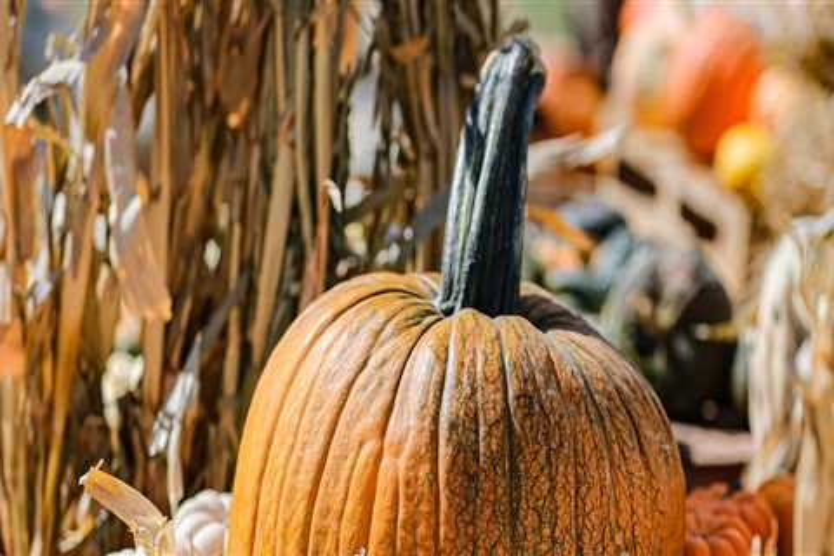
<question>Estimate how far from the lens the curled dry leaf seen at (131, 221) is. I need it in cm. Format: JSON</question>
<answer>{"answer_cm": 116}</answer>
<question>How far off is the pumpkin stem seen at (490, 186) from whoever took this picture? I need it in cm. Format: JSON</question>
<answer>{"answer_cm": 108}</answer>
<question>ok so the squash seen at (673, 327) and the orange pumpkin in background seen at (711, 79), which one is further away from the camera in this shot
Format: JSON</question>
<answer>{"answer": "orange pumpkin in background"}</answer>
